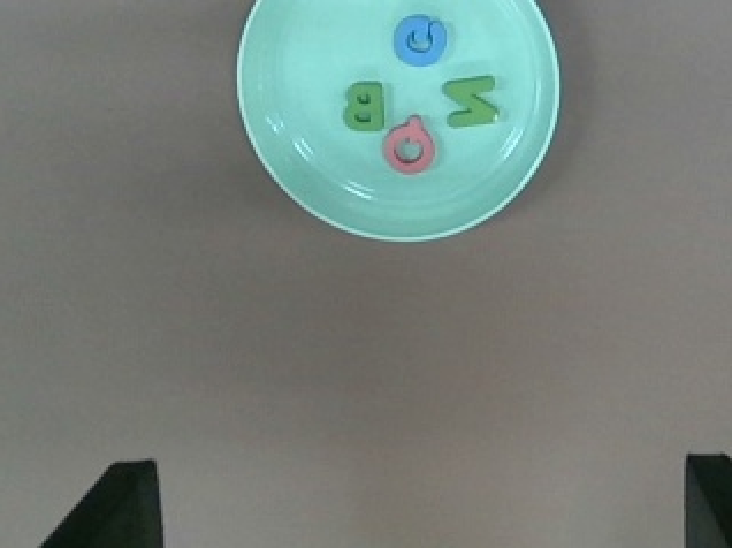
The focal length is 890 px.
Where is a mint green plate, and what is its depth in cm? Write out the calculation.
Position in the image: (334, 86)
Edges: (238, 82), (558, 82)
Apparent size = 558 − 238 = 320 px
Real size ≈ 19.7 cm
Distance from the camera = focal length × real size / apparent size = 890 × 19.7 / 320 = 54.8 cm
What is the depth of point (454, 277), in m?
0.605
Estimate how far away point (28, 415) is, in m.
0.662
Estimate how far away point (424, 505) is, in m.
0.656
